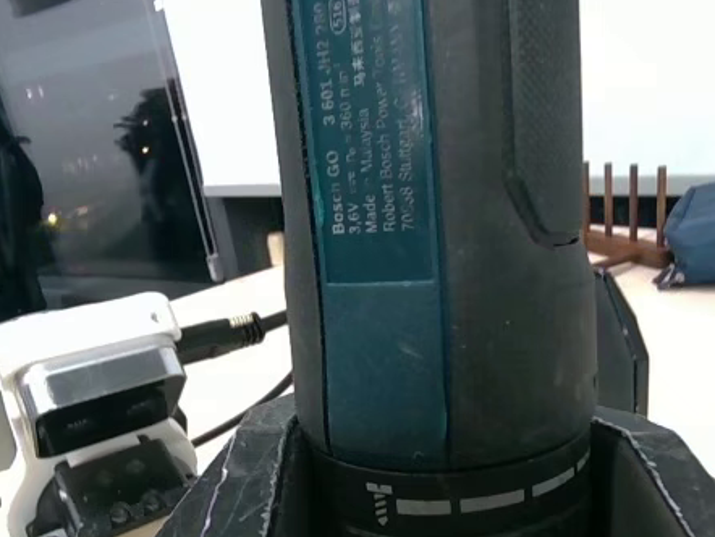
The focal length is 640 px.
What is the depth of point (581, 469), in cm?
7.5
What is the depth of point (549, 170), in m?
0.07
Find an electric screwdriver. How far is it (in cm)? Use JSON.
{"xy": [424, 76], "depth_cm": 6.2}
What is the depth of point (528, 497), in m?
0.07
